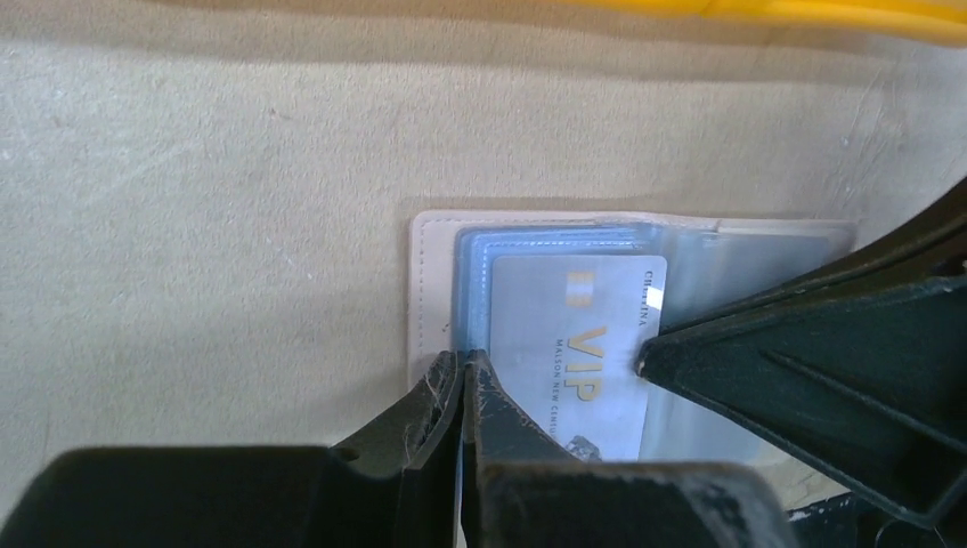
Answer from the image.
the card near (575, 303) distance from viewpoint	16.3 centimeters
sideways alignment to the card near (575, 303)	3.6 centimeters to the right
